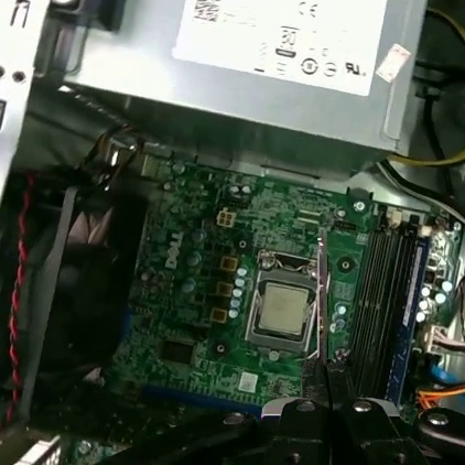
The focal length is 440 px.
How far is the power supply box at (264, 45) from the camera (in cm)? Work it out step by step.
Actual span ≈ 11.7 cm
Endpoints: (121, 20), (411, 71)
Span in pixels = √((411 - 121)² + (71 - 20)²) = 294 px
Depth = focal length · actual span / span in pixels = 440 · 11.7 / 294 = 17.5 cm
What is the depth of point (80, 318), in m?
0.20
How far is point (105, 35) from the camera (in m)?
0.17
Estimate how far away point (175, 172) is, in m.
0.31
